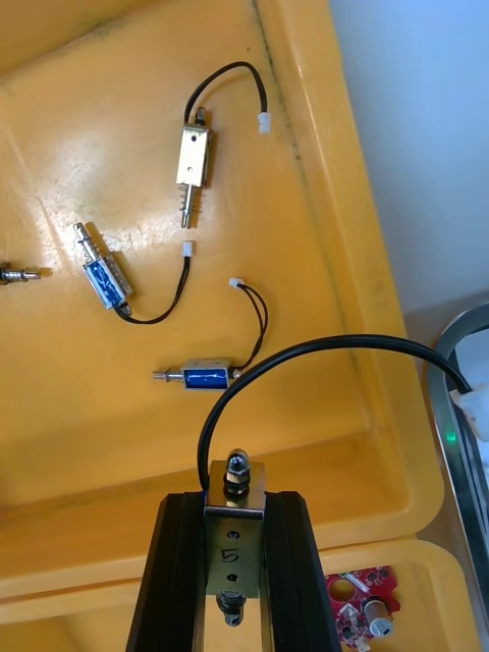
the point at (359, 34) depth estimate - 19.7 cm.
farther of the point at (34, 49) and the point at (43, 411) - The point at (43, 411).
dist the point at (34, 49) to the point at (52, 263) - 11.6 cm.
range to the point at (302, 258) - 23.1 cm.
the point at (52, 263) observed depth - 25.0 cm.
